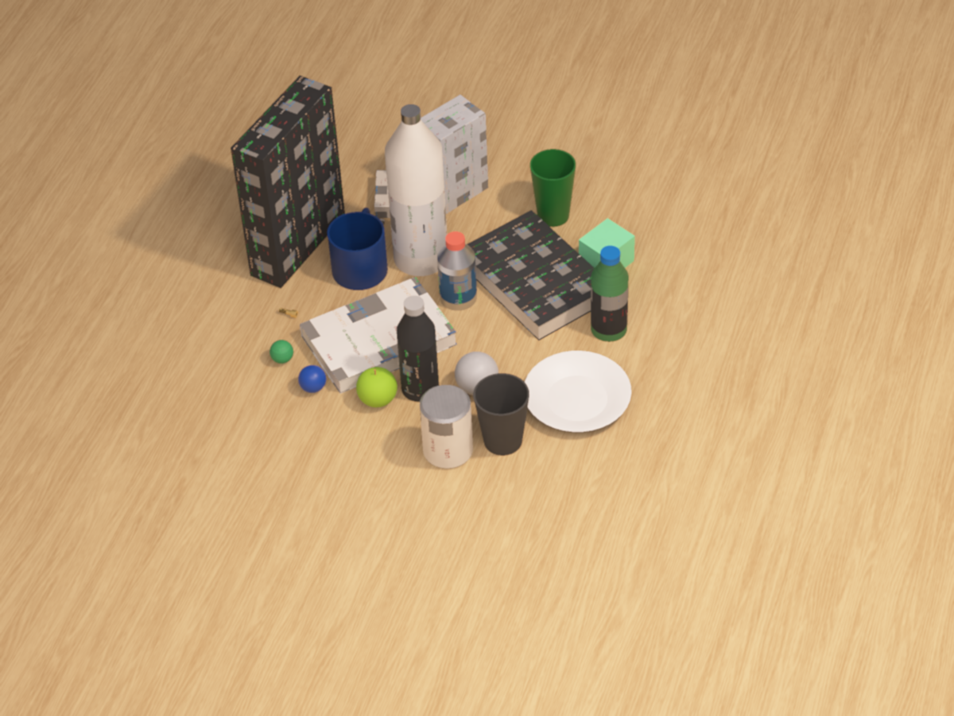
- Which is closer: the spot at (953, 624), the cup at (552, 184)?
- The spot at (953, 624).
- Now determine: the spot at (642, 709) or the spot at (558, 284), which is farther from the camera?
- The spot at (558, 284).
- Please tell me the depth of the bottle at (609, 297) as seen from the camera.
- Approx. 10.9 ft.
- If I'm looking through this camera, how far away is the book at (368, 333)?
- Approx. 11.1 ft.
- Give an estimate of the distance between the cup at (552, 184) and the book at (368, 333).
- Approx. 1.3 ft.
- The spot at (867, 180) — depth?
- Approx. 11.9 ft.
